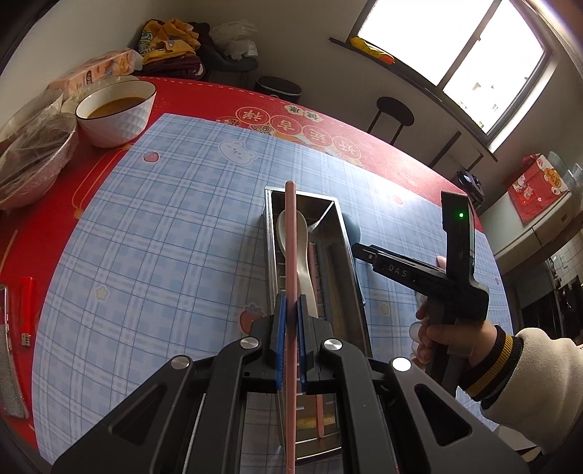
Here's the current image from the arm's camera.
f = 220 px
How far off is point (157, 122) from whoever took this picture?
31.4 cm
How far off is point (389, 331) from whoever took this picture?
25.3 cm
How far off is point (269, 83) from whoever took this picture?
89.2 cm
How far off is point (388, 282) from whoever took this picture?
29.5 cm
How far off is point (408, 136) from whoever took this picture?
120.2 cm
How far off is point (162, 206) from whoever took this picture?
23.9 cm
